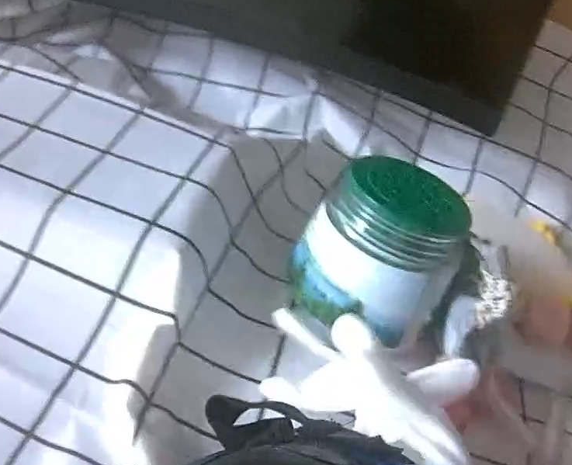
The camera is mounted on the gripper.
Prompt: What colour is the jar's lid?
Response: The jar's lid is green.

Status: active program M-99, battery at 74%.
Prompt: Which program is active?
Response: The active program is M-99.

Prompt: Give an estimate of the distance between the surface at (72,208) and the green-lidded jar at (381,244).
Response: 14.5 cm

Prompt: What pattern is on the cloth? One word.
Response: Checked

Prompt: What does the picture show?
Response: A jar with a green lid stands on a white cloth with dark lines, with a white object in front of it, blurry items beside it and a dark panel behind.

Prompt: Could you tell me how far apart the surface at (224,286) and the surface at (285,320) really are?
Response: 3.5 cm

